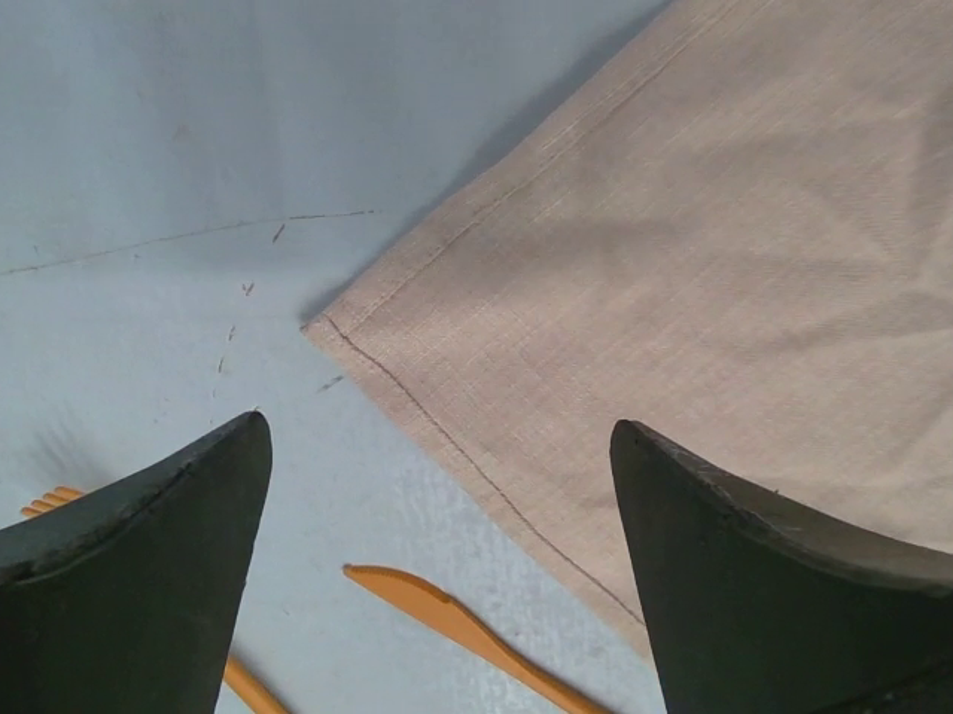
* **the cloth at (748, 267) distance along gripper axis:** 5.5 cm.
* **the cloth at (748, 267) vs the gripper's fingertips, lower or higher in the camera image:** Higher.
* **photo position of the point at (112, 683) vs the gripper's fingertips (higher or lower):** Lower.
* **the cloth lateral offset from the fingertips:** Right 8.9 cm.
